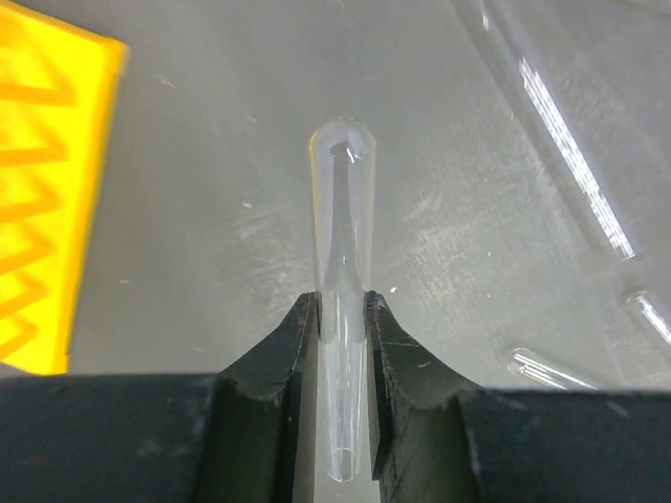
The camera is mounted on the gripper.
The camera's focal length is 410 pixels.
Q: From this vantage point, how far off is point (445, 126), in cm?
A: That's 23.5 centimeters.
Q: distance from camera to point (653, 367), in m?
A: Looks like 0.266 meters.
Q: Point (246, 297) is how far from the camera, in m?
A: The depth is 0.276 meters.
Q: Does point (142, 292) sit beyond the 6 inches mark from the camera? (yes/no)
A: Yes
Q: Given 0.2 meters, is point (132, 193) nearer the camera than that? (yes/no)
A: No
